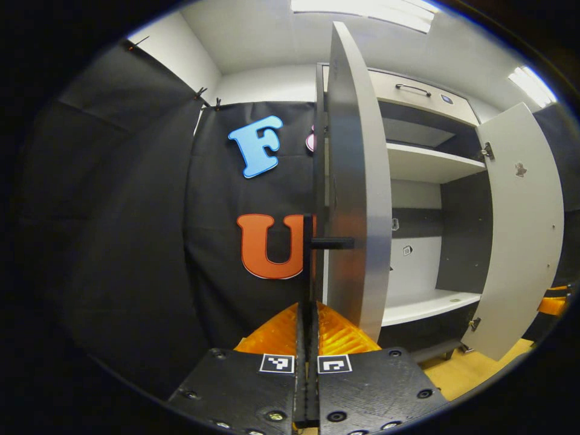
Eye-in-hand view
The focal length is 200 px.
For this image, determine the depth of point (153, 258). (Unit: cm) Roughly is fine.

Depth: 50 cm.

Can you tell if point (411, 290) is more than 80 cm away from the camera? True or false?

false

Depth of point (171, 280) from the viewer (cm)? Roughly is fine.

It's 55 cm away.

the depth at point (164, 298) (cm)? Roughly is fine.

I'd say 50 cm.

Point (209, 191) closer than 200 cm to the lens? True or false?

true

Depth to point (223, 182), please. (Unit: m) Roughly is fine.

Maybe 0.75 m.

